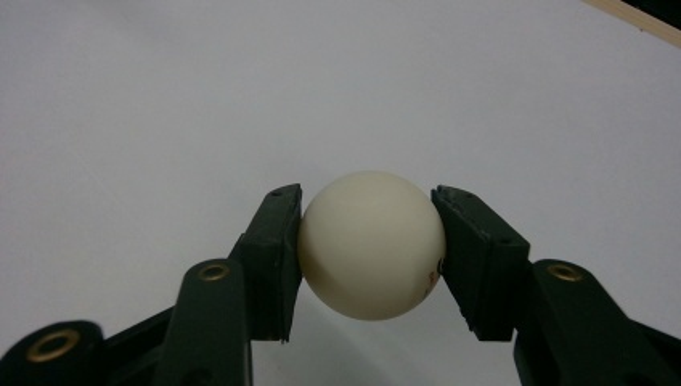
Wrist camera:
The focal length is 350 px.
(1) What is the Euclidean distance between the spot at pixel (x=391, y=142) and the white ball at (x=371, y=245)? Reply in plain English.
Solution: Roughly 13 cm in a straight line.
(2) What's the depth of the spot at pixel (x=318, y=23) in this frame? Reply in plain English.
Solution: Estimated at 25 cm.
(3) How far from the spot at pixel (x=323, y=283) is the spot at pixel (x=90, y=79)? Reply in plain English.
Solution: Close to 20 cm.
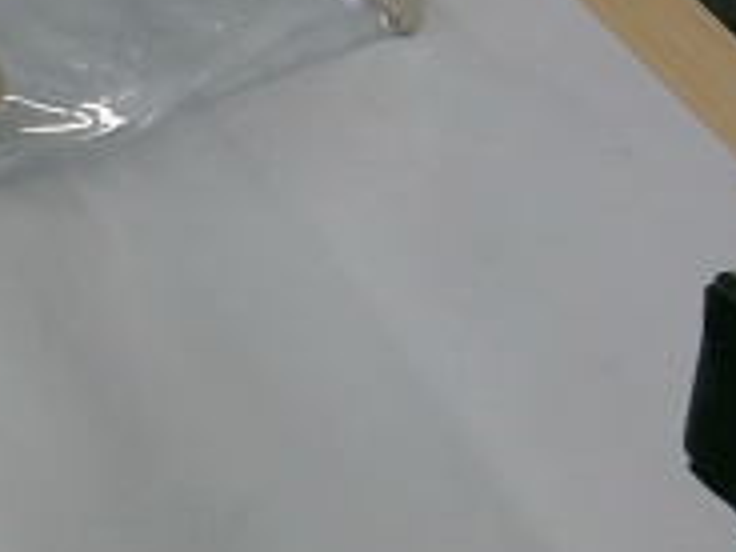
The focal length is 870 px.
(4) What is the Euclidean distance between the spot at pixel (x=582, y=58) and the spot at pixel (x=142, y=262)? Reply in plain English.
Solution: Roughly 23 cm in a straight line.
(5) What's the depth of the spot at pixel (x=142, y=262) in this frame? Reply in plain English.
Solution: Estimated at 28 cm.
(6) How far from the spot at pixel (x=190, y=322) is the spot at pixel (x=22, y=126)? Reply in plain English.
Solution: Close to 10 cm.
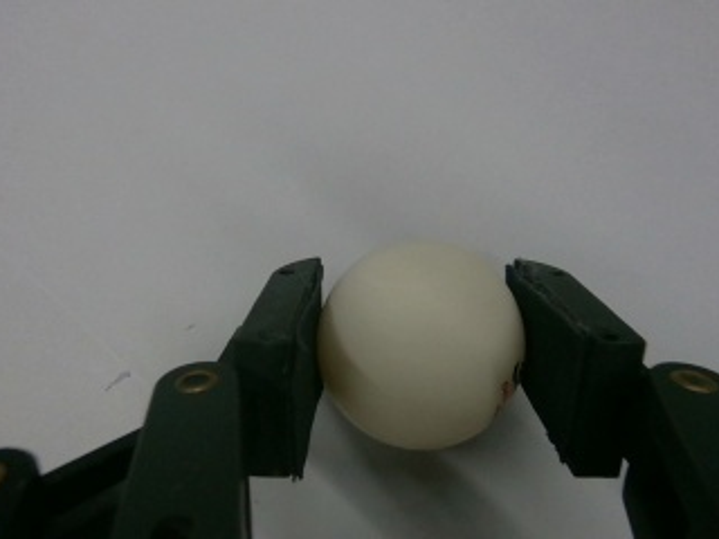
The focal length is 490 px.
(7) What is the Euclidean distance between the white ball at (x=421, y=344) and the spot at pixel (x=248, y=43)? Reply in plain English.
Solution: Roughly 12 cm in a straight line.
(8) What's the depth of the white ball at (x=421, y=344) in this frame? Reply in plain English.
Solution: Estimated at 8 cm.
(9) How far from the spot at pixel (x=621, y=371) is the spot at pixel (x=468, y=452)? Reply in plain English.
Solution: Close to 5 cm.
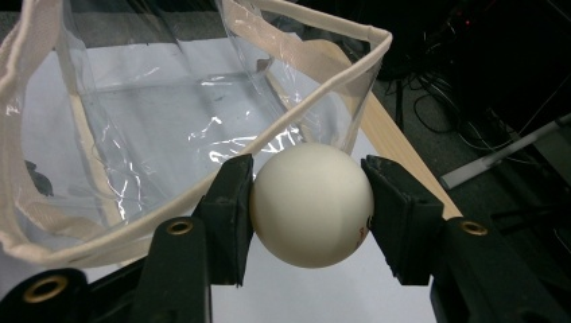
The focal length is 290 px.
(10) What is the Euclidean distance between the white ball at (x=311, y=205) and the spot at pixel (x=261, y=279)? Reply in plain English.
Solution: Roughly 23 cm in a straight line.
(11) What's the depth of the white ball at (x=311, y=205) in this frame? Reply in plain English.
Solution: Estimated at 8 cm.
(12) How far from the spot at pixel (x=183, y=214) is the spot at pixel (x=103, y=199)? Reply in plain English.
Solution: Close to 22 cm.
